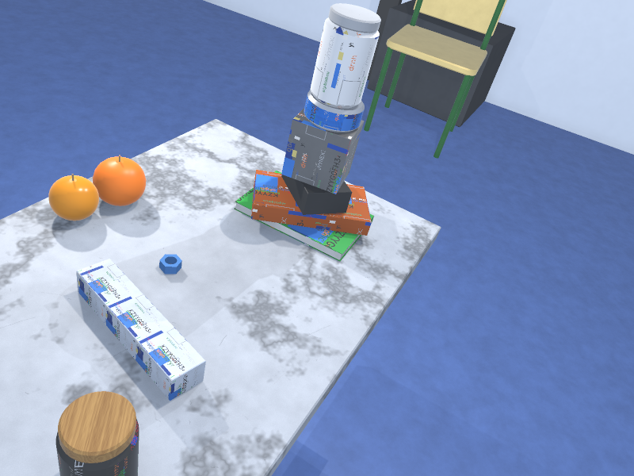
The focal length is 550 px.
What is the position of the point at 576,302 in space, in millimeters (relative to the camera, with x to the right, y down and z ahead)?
(965, 240, 2038)

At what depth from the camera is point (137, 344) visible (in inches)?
23.79

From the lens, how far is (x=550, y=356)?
5.835 ft

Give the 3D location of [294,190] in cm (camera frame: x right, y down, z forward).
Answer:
(-3.6, -7.5, 86.7)

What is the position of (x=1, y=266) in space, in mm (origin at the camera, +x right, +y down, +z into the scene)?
(-398, 35, 691)

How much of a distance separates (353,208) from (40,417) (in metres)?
0.53

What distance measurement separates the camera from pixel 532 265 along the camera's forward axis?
7.120 ft

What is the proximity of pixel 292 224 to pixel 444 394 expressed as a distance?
930 millimetres

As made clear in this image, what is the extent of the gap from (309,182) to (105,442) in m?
0.49

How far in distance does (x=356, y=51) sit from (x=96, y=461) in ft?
1.81

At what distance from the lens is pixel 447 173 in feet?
8.63

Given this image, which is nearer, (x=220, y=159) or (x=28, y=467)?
(x=28, y=467)

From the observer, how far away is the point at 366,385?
5.012 feet

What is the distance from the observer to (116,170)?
2.596 ft

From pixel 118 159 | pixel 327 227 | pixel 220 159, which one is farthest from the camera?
pixel 220 159

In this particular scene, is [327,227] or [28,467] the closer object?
[28,467]

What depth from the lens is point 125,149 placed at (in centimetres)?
219.7

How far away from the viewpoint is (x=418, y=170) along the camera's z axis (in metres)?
2.59

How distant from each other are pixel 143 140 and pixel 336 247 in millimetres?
1670

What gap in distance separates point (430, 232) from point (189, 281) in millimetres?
438

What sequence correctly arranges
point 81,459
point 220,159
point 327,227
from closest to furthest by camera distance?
point 81,459, point 327,227, point 220,159

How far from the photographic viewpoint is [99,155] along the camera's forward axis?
212.7 centimetres

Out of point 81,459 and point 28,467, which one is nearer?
point 81,459
